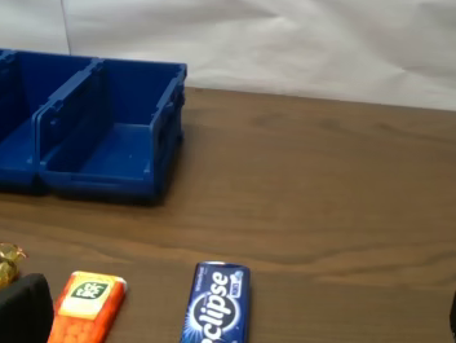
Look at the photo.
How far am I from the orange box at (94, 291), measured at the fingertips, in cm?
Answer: Right now, the orange box at (94, 291) is 21.8 cm from the gripper tips.
